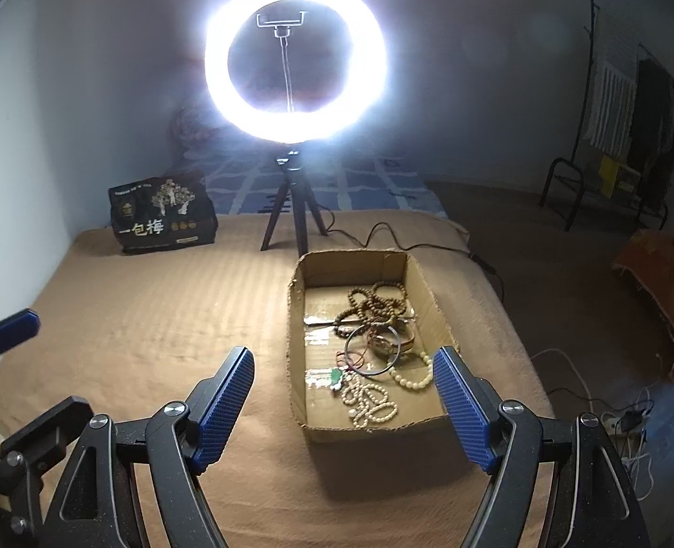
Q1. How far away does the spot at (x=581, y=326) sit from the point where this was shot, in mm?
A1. 776 mm

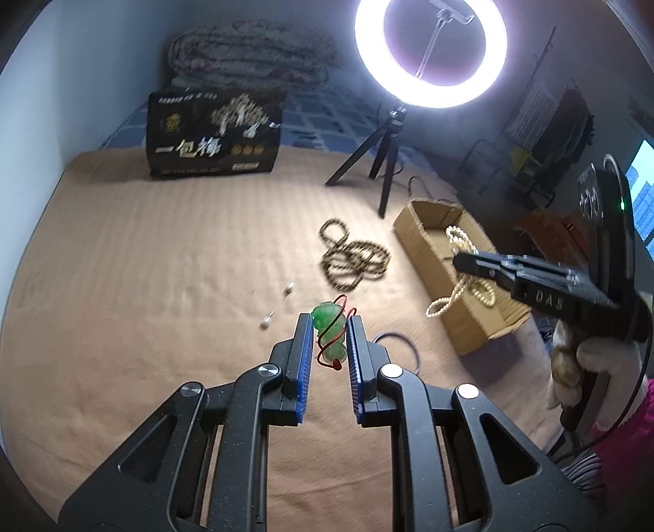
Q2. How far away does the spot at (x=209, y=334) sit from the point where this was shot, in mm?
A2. 235 mm

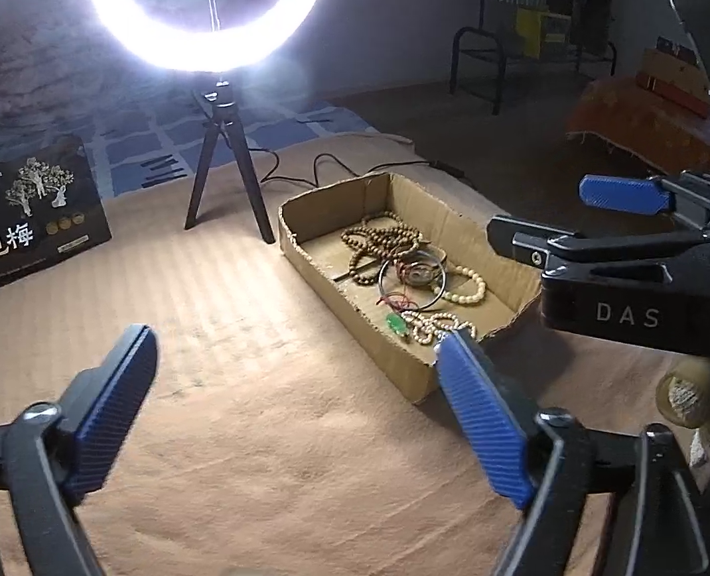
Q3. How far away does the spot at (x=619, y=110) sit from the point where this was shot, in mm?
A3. 1286 mm

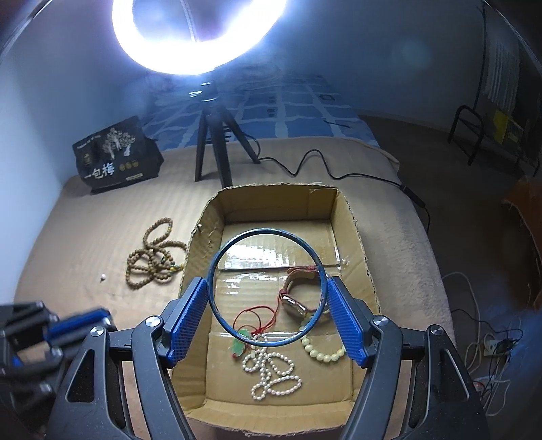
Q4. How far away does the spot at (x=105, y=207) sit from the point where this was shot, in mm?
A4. 376 mm

